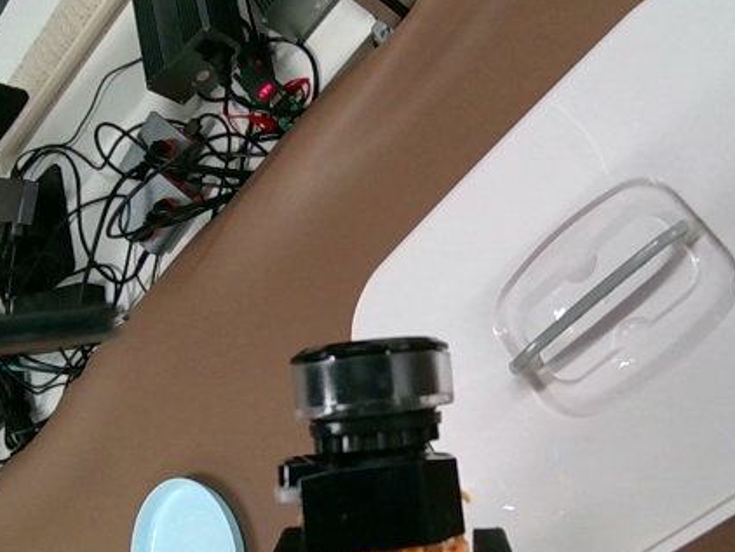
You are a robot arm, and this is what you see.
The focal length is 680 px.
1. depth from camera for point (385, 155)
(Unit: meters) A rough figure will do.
0.65 meters
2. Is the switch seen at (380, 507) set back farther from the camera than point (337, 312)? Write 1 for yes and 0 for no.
0
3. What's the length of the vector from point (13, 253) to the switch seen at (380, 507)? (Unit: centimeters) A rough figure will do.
102 centimeters
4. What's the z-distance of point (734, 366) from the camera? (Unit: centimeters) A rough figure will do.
30 centimeters
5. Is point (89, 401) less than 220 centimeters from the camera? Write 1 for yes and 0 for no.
1
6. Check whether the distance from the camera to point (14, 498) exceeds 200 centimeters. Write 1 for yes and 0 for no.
0
